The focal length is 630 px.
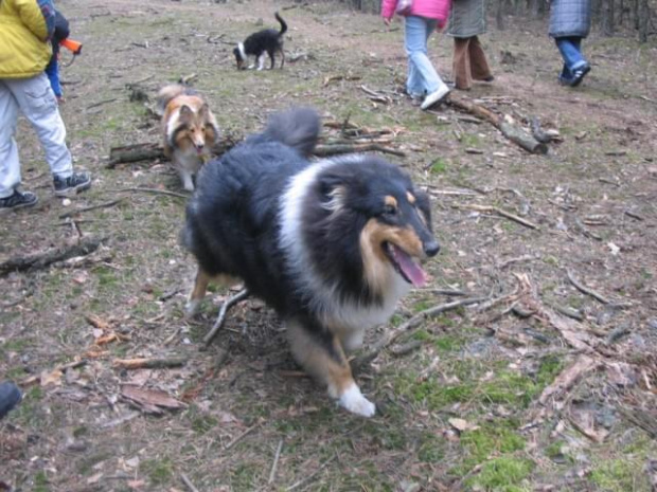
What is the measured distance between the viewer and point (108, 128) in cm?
801

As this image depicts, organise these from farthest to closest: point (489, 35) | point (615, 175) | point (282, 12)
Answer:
point (282, 12)
point (489, 35)
point (615, 175)

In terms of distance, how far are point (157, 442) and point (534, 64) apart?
11.3 metres

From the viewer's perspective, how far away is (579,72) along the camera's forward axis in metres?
10.1

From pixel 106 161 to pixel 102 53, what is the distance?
7.03m

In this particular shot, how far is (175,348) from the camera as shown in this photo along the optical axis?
416 cm

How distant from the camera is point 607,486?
3018 millimetres

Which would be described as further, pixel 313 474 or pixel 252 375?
pixel 252 375

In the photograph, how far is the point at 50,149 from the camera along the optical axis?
19.6ft

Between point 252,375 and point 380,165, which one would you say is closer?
point 380,165

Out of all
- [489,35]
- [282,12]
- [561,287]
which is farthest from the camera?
[282,12]

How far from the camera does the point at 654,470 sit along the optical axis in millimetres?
3078

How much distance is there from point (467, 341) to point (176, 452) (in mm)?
1990

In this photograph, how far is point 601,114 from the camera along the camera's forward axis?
8.72m

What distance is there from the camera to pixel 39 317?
4.36m

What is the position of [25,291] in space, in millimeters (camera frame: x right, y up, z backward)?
(-2228, -336, -4652)

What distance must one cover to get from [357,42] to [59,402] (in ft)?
41.1

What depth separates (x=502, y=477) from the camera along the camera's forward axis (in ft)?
10.2

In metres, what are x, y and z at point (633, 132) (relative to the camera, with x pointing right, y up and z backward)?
(3.88, 1.44, -8.05)

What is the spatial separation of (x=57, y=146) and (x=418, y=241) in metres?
4.31

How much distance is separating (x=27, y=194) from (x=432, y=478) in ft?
15.5

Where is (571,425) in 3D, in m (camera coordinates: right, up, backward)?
(1.33, -0.98, -3.45)

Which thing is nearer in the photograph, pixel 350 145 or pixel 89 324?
pixel 89 324
